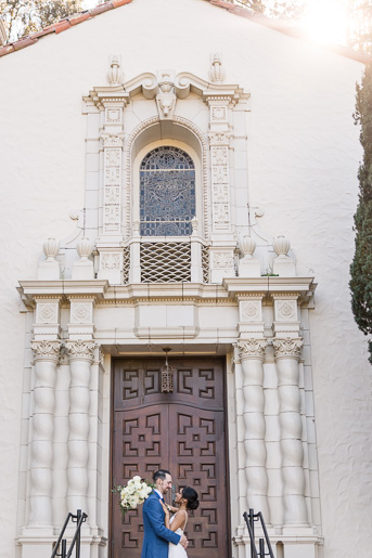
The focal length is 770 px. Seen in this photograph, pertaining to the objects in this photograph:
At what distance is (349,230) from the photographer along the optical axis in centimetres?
1084

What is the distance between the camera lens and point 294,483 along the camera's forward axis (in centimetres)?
924

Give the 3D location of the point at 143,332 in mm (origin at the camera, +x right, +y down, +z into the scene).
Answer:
(-550, 692, 9988)

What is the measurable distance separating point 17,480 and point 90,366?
1.71 m

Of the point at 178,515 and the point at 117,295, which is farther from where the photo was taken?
the point at 117,295

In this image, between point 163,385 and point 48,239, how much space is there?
2535mm

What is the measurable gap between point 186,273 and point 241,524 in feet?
11.0

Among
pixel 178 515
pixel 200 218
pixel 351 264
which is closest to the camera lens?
pixel 178 515

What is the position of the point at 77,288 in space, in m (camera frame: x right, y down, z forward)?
(-1.41, 0.13, 9.96)

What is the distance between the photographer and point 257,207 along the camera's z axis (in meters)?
11.0

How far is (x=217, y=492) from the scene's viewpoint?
9.89 m

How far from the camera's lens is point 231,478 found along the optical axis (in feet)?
32.4

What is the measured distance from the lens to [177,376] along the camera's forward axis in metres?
10.5

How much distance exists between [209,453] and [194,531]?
102 centimetres

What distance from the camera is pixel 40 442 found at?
9444mm

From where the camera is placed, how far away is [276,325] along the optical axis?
998cm

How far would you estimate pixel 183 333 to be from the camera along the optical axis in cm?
1000

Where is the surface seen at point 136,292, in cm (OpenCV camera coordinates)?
(-66, 17, 1013)

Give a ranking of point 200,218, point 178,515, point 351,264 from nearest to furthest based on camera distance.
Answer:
1. point 178,515
2. point 351,264
3. point 200,218

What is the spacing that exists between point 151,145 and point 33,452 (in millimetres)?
4988

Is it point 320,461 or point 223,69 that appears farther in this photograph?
point 223,69

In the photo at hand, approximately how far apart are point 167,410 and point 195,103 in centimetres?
455
